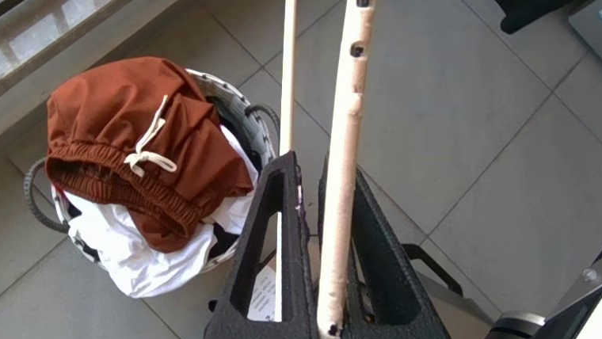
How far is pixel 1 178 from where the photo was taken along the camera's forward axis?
3.586 feet

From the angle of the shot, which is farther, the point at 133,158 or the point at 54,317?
the point at 54,317

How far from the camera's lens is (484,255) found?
1.384 m

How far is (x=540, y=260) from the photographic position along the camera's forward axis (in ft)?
4.687

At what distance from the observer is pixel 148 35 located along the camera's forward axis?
4.079ft

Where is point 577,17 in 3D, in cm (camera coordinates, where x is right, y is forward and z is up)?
(79.2, 156.4, 43.5)

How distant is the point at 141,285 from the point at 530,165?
1138mm

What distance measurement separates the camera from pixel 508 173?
4.785 feet

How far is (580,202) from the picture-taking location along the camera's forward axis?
150.5cm

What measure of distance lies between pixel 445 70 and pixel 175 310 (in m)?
0.961

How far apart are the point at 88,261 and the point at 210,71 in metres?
0.540

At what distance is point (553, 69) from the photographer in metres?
1.579

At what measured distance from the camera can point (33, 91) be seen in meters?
1.044

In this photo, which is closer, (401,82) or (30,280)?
(30,280)

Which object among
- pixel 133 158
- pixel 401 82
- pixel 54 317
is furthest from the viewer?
pixel 401 82

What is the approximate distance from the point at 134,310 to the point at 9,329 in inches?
10.14

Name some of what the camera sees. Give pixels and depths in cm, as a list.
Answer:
- basket (239, 112): 94.2 cm

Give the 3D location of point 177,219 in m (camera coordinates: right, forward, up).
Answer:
(-0.190, 0.775, -0.077)
